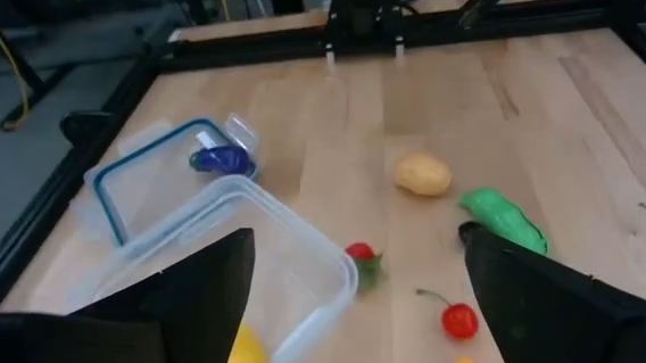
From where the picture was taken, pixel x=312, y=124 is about 0.47 meters away.
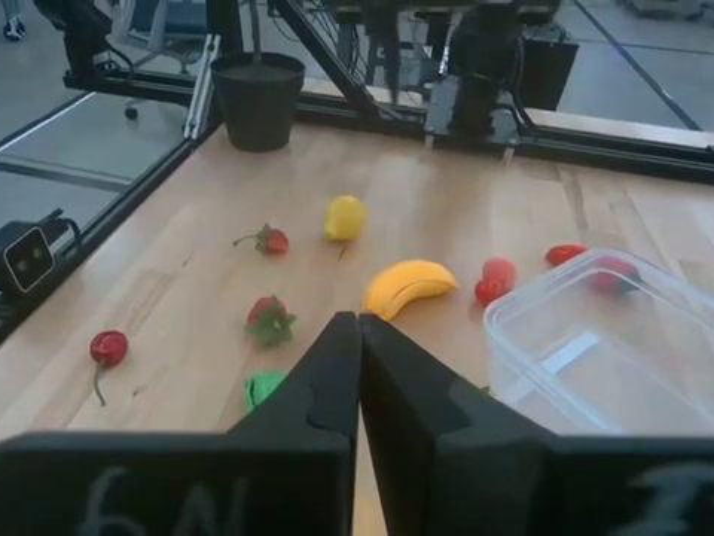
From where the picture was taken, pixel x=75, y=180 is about 2.04 meters away.
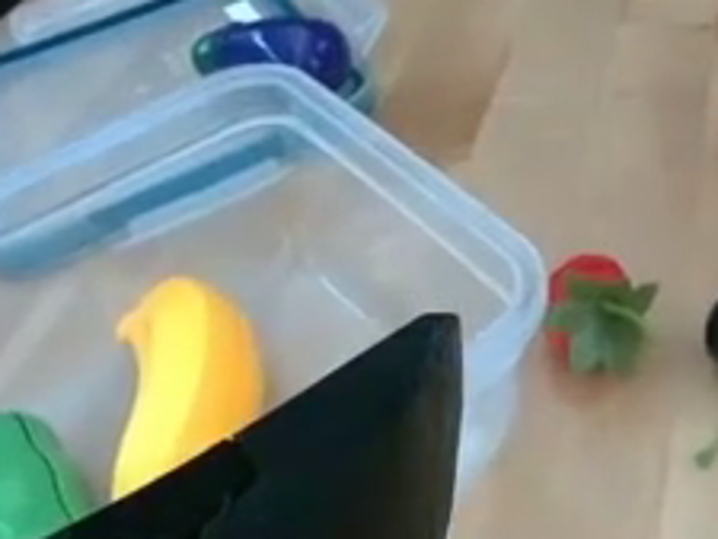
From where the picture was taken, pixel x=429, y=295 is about 0.35 meters away.
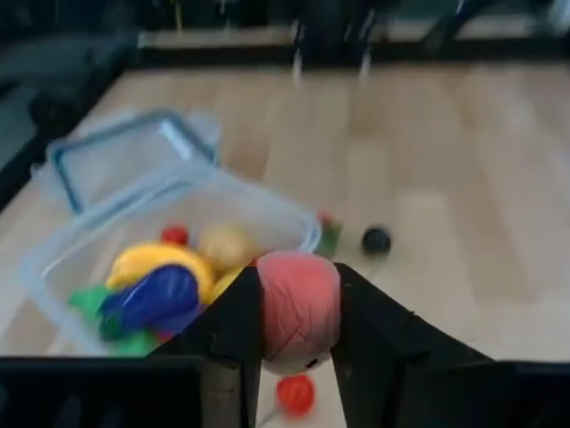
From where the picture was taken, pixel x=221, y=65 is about 0.65 meters away.
